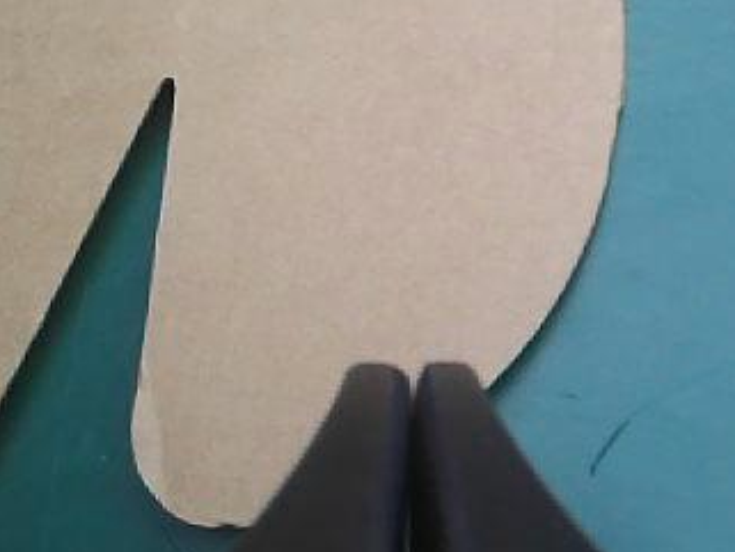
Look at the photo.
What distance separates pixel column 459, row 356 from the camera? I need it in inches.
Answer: 8.8 inches
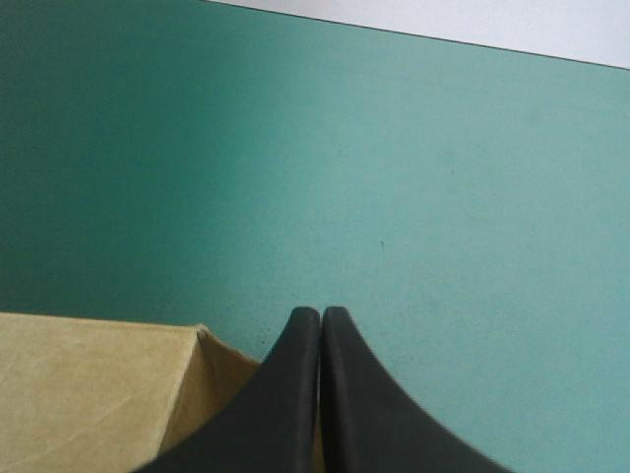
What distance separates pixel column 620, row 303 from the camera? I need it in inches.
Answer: 14.4 inches
